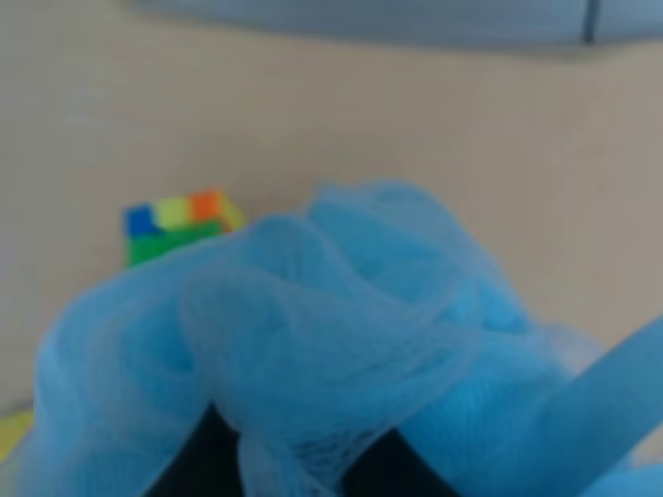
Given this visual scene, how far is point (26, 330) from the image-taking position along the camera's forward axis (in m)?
0.415

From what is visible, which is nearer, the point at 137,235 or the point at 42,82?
the point at 137,235

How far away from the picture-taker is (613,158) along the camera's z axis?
1.211 ft

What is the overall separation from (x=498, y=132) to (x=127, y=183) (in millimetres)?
250

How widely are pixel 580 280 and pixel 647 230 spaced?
0.151 ft

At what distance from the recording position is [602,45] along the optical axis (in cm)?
40.5

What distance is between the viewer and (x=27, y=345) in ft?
1.346

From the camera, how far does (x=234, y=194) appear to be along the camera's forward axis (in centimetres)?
41.9

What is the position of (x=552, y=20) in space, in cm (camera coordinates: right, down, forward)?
(13.7, -15.5, 41.0)

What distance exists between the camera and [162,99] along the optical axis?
0.467m

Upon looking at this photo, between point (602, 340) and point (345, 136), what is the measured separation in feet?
0.656

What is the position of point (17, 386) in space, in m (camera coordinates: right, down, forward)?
(-0.200, 0.078, 0.400)

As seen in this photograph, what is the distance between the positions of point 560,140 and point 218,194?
0.208 meters

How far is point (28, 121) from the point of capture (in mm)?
489

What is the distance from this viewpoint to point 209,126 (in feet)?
1.463

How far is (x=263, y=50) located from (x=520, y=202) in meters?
0.222

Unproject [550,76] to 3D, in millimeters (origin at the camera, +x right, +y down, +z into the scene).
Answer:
(134, -117, 404)

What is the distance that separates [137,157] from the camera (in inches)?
17.69

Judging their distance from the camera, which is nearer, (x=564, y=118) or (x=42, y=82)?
(x=564, y=118)

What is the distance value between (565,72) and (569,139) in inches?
1.98
